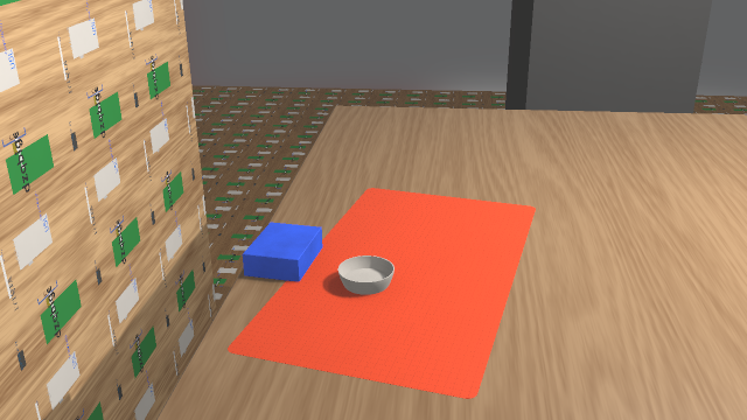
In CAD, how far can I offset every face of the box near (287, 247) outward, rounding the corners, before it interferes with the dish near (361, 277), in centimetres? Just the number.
5
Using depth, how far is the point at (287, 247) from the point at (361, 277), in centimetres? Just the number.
10
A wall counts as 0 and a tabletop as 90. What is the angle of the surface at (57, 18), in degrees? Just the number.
0
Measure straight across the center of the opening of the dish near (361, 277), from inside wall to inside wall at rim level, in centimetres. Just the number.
7
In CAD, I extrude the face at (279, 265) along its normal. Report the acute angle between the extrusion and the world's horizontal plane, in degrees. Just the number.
0
